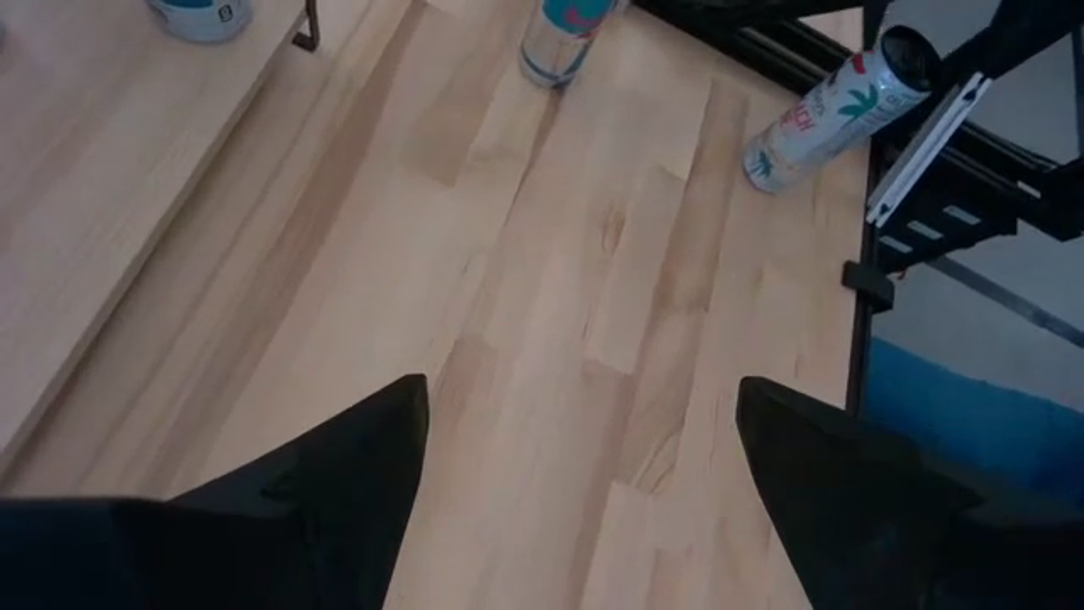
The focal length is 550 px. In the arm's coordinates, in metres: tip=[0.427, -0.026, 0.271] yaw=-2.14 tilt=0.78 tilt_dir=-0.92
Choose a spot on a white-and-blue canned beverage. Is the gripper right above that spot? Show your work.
White-and-blue canned beverage: at (878, 85)
Where the gripper would land: (427, 489)
Offset right in the picture ≈ 0.275 m
Offset up in the picture ≈ 0.265 m
Picture right, in the arm's axes = (cos(yaw), sin(yaw)) = (cos(-2.14), sin(-2.14)) = (-0.539, -0.842)
Picture up, in the arm's axes = (-sin(yaw), cos(yaw)) = (0.842, -0.539)
Move = offset right · picture right + offset up · picture up = 0.275 · (-0.539, -0.842) + 0.265 · (0.842, -0.539) = (0.075, -0.374) m
Goal = tip + move = (0.427, -0.026) + (0.075, -0.374) = (0.502, -0.400) m
Length of the move = √(0.075² + (-0.374)²) = 0.381 m
Lined up (within 0.02 m)? 0.381 ≥ 0.02, so no
